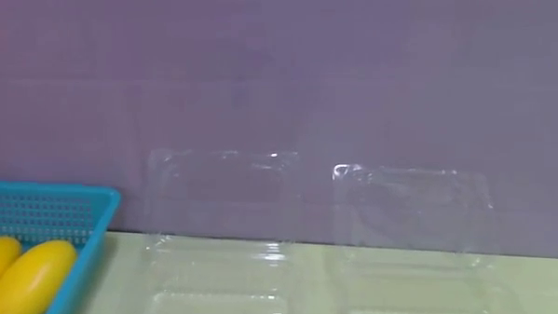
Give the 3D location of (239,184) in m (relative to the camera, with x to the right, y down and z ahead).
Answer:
(-0.055, 0.041, 0.617)

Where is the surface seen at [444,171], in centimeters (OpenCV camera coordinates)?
(22.1, 2.1, 61.9)

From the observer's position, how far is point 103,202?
23.44 inches

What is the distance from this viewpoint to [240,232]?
0.61 m

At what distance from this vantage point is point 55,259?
53.6cm

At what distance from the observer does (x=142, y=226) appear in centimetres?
64.1

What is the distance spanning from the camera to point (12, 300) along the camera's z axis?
48.3 cm

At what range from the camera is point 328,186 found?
610 millimetres

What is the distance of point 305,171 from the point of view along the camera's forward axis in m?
0.62

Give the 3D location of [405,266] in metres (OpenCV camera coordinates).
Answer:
(0.165, 0.158, 0.599)

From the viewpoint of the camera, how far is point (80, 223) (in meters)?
0.61

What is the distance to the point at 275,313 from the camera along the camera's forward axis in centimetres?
55.5
